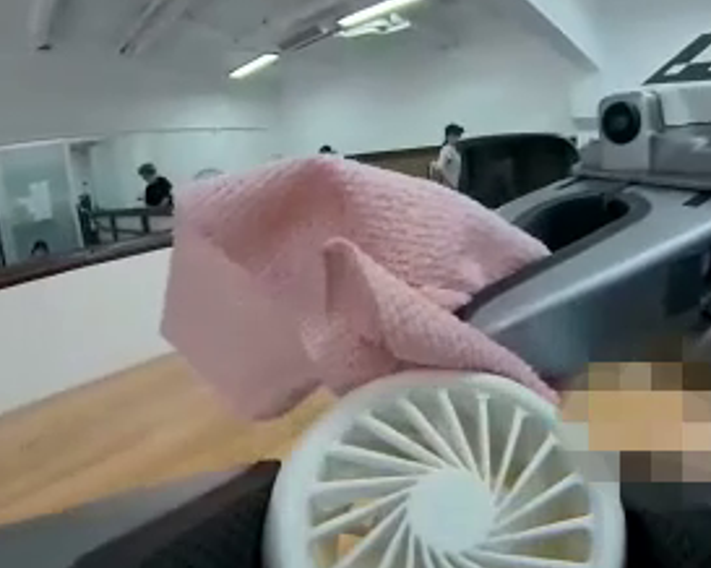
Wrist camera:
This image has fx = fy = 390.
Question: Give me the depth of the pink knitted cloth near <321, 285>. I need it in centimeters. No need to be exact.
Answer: 10 centimeters

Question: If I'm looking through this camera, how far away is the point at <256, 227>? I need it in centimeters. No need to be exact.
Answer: 10 centimeters

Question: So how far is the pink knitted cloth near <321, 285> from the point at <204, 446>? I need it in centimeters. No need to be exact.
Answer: 53 centimeters

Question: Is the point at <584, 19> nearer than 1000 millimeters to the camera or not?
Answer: No

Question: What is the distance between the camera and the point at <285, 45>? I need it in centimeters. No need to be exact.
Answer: 487 centimeters

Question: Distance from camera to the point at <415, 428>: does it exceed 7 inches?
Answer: No

